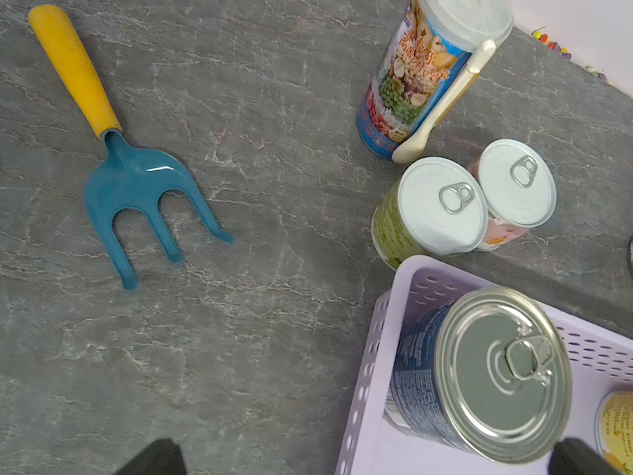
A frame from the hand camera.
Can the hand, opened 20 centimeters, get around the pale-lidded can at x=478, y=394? Yes.
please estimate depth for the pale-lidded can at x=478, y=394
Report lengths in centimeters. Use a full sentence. The camera sees the pale-lidded can at x=478, y=394 at a depth of 19.6 centimeters.
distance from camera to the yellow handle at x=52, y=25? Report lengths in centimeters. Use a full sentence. Along the camera's viewing axis, the yellow handle at x=52, y=25 is 27.8 centimeters out.
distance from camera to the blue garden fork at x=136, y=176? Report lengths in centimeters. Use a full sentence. The camera is separated from the blue garden fork at x=136, y=176 by 27.8 centimeters.
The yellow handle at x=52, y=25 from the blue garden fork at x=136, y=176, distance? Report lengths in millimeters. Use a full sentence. Going straight from the yellow handle at x=52, y=25 to the blue garden fork at x=136, y=176 covers 119 millimeters.
